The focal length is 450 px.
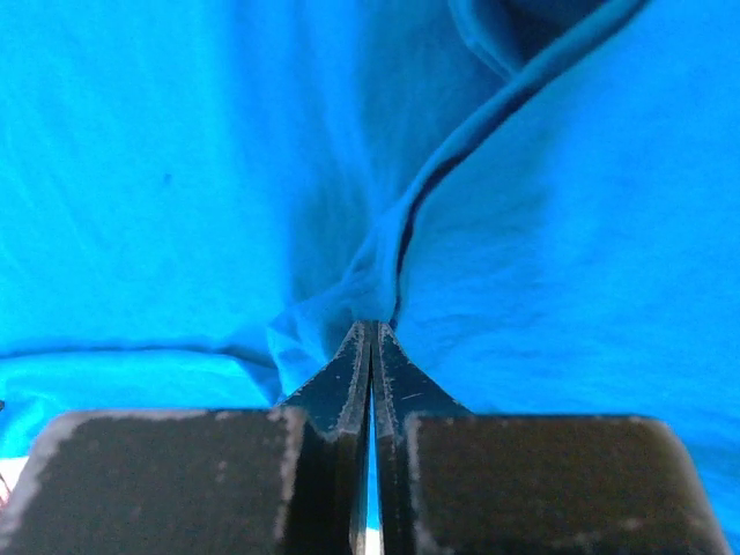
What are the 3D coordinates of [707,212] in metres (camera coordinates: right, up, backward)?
(0.094, 0.019, -0.126)

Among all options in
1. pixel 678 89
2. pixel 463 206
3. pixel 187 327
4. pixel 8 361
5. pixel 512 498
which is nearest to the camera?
pixel 512 498

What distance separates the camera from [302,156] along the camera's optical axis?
0.164m

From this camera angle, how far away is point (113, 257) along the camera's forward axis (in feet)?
0.762

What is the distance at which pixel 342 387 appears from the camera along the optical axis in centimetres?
9.0

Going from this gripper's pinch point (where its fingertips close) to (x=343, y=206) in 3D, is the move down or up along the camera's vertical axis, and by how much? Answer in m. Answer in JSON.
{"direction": "up", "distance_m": 0.044}

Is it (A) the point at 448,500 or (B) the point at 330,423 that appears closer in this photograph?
(A) the point at 448,500

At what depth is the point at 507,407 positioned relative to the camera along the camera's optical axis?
193 mm

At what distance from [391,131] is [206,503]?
0.450 ft

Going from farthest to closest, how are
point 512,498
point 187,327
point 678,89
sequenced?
point 187,327, point 678,89, point 512,498

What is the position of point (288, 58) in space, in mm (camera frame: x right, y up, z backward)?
(-29, 75, -152)

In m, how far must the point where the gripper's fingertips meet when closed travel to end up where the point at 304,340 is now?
0.055

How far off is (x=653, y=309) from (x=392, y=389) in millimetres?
106

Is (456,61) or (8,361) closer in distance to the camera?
(456,61)

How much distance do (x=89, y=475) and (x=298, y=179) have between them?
0.147 metres

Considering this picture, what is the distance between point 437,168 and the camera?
14.9 centimetres

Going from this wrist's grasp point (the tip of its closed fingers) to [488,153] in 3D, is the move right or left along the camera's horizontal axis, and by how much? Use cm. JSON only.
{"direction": "right", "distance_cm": 3.6}

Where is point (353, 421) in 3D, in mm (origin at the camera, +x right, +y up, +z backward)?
(-4, -22, -72)

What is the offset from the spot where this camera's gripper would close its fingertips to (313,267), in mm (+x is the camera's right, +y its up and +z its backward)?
(-24, 22, -36)

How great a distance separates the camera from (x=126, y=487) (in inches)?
1.23

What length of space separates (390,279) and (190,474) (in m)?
0.141

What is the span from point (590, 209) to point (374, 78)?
0.080 metres

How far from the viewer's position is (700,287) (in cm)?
13.6

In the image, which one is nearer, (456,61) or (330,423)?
(330,423)

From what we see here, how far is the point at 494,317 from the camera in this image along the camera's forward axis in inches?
6.82

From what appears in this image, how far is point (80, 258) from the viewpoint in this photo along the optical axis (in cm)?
24.5

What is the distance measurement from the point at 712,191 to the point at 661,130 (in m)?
0.022
